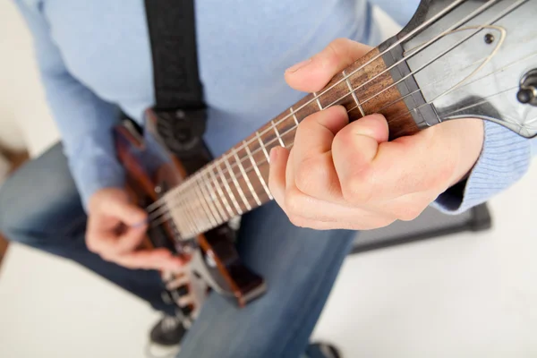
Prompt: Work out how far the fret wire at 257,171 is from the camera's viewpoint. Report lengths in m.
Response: 0.388 m

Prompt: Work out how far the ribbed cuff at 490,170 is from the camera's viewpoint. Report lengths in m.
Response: 0.359 m

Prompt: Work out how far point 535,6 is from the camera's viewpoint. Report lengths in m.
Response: 0.261 m

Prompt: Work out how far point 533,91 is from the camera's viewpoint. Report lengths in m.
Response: 0.268 m

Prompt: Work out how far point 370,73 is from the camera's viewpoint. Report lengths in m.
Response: 0.305 m

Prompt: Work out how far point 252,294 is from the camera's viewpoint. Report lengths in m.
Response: 0.531 m

